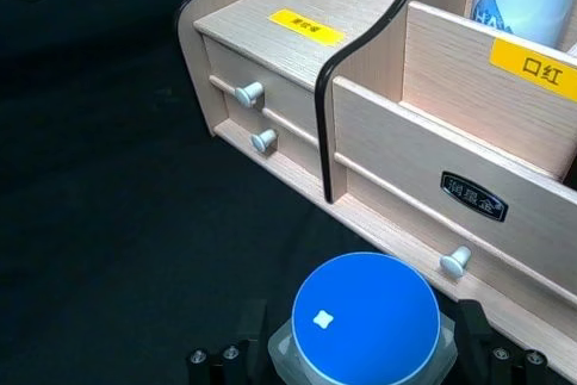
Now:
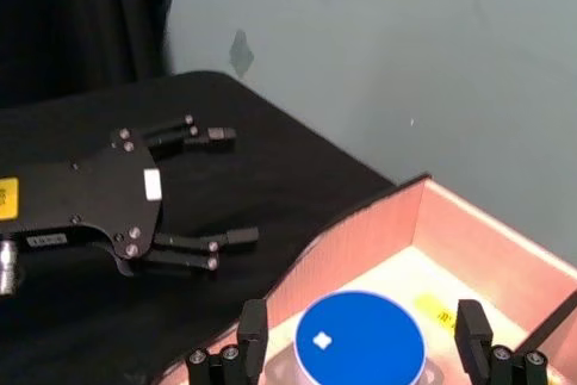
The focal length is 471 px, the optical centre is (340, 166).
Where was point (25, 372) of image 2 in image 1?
[67, 100]
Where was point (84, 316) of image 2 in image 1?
[105, 65]
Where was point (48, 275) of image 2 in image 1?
[63, 47]
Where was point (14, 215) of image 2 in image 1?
out of view
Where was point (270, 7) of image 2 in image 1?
out of view
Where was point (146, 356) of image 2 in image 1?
[166, 78]
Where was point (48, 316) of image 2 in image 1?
[73, 69]
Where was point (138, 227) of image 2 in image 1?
out of view
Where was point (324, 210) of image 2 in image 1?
out of view
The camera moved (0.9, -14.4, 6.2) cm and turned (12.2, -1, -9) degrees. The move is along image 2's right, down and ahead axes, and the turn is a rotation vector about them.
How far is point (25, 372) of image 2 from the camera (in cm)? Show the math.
Same point in image 1: (67, 100)
Lens distortion: small
Corrected for the turn = (67, 100) rotated by (-12.2, 1, 9) degrees = (88, 160)
Shift in y = 160 - 372 = -212 px
Pixels from centre = 160 - 166 = -6 px
Depth = (focal length * move down - pixels from centre * move ahead) / shift = (471 * (-14.4) - (-6) * 6.2) / (-212) = (-6782.4 - (-37.2)) / (-212) = -6745.2 / (-212) = 31.8 cm
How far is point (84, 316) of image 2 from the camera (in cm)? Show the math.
Same point in image 1: (105, 65)
Lens distortion: small
Corrected for the turn = (105, 65) rotated by (-12.2, 1, 9) degrees = (132, 133)
Shift in y = 133 - 316 = -183 px
Pixels from centre = 133 - 166 = -33 px
Depth = (focal length * move down - pixels from centre * move ahead) / shift = (471 * (-14.4) - (-33) * 6.2) / (-183) = (-6782.4 - (-204.6)) / (-183) = -6577.8 / (-183) = 35.9 cm
